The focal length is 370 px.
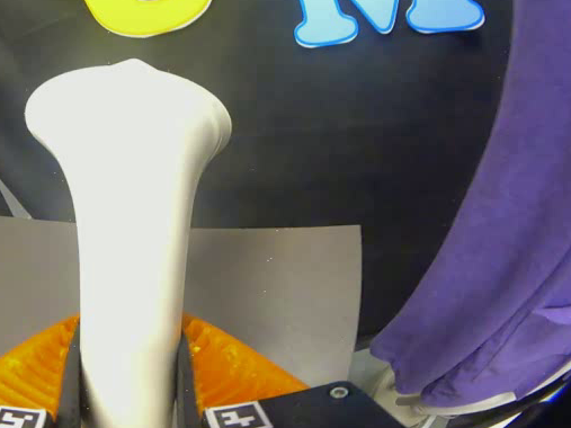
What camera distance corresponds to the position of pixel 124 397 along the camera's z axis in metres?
0.098

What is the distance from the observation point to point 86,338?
10.4 centimetres

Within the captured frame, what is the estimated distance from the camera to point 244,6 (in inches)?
22.62

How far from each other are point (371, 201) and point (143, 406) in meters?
0.799

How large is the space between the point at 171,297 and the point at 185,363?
26mm

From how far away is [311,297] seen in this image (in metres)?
0.262

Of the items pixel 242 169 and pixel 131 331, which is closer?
pixel 131 331

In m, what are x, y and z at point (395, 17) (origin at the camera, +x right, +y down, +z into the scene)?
(0.246, -0.377, 0.574)

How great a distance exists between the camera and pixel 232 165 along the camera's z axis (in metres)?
0.787

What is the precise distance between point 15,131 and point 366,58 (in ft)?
2.716

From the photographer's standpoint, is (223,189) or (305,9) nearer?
(305,9)

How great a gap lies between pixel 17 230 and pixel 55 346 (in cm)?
34.3

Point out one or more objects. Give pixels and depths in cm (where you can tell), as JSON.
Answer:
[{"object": "purple garment", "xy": [563, 167]}, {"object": "white garment steamer", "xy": [126, 235], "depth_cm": 11.0}]

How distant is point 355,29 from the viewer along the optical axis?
59.7 centimetres

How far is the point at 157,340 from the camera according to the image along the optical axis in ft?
0.358

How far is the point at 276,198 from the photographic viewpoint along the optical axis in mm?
849

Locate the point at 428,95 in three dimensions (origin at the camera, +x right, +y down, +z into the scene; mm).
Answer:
(315, -244, 681)

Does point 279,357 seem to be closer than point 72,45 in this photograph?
Yes
